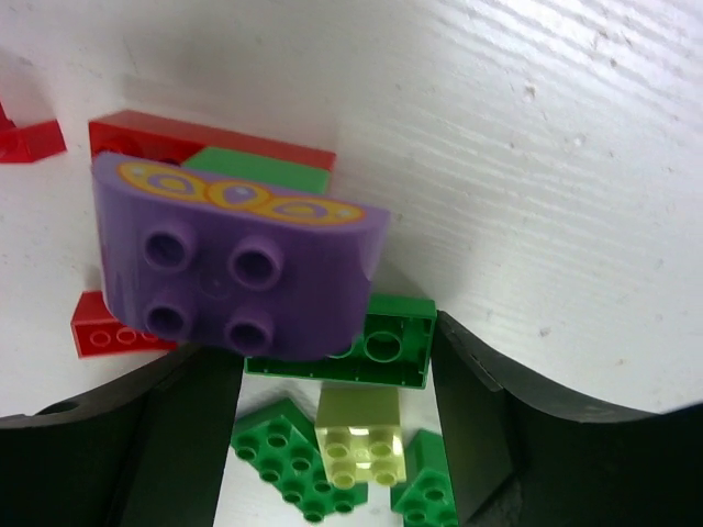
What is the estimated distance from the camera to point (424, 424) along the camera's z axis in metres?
0.178

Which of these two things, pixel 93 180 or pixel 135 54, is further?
pixel 135 54

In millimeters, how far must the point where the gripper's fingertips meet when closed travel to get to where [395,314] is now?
23

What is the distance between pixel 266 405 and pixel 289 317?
107 millimetres

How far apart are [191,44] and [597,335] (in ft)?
0.521

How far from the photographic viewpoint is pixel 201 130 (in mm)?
121

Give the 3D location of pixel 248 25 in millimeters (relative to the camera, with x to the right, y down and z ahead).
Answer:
(-27, -63, 112)

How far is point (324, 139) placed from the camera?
12.5 cm

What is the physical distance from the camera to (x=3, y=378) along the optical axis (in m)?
0.178

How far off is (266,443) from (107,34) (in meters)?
0.146

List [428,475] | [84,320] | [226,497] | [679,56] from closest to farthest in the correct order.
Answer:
[679,56], [84,320], [428,475], [226,497]

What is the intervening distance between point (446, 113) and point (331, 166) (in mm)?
35

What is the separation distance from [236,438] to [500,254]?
125 mm

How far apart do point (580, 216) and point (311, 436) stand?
0.422 ft

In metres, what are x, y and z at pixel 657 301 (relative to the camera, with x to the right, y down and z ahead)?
(0.102, 0.012, 0.145)

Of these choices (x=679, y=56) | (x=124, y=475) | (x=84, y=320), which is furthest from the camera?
(x=84, y=320)

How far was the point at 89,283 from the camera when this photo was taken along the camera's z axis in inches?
6.03

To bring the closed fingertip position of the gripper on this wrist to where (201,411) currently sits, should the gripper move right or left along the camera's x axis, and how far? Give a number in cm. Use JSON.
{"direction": "left", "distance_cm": 3.1}

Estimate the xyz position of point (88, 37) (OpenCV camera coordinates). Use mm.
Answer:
(-71, -61, 115)

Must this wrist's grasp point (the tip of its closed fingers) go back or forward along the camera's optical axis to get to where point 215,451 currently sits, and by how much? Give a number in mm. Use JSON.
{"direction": "back", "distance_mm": 35}

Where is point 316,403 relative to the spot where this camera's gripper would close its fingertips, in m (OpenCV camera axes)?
(-0.010, 0.036, 0.026)

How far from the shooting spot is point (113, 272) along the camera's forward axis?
3.36 inches

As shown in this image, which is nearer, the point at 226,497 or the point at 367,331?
the point at 367,331

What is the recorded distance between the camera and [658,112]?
0.383 feet

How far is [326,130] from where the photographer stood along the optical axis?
4.87 inches

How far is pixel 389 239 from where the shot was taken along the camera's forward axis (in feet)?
0.457

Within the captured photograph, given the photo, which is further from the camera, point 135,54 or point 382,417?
point 382,417
